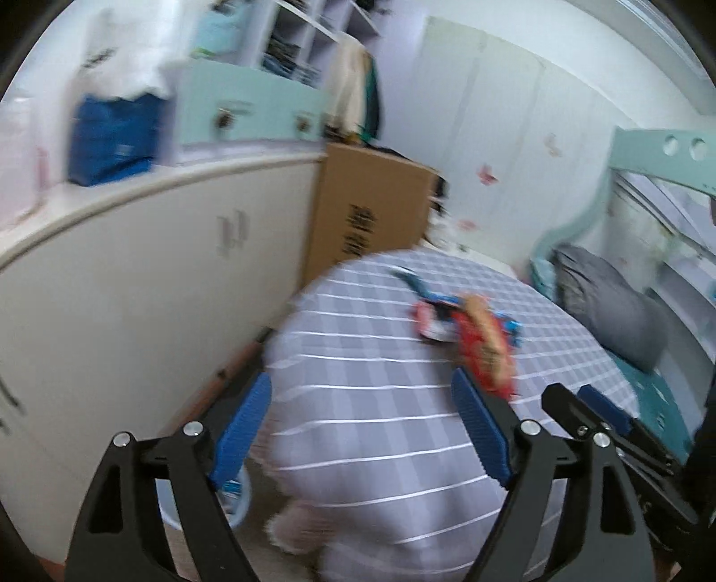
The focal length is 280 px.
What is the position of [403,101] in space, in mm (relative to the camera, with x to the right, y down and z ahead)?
(259, -1159, 1294)

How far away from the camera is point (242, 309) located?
0.924 meters

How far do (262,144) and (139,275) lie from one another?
597 millimetres

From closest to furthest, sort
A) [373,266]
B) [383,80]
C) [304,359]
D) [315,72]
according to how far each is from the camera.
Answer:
[304,359]
[373,266]
[315,72]
[383,80]

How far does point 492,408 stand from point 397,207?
1032 mm

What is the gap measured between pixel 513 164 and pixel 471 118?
373mm

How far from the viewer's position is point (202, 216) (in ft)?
1.876

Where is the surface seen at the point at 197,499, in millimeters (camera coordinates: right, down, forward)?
(-38, 47, 43)

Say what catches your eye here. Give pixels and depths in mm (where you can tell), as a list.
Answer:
- pale blue bin (244,490)
- red-and-white wrapper (427,320): 321 mm
- long white cabinet (134,277): 432 mm
- brown cardboard box (372,206): 1051 mm
- blue bag (111,139)
- grey pillow (614,304)

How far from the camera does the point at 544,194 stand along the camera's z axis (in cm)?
134.2

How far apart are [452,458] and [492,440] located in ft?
0.473

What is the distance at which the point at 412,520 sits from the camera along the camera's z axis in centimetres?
13.7

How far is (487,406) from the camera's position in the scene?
3.17 inches

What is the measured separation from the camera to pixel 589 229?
1297mm

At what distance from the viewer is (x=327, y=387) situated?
0.222 meters

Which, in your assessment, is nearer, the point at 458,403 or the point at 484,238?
the point at 458,403

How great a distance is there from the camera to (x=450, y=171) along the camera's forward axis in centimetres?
148.5
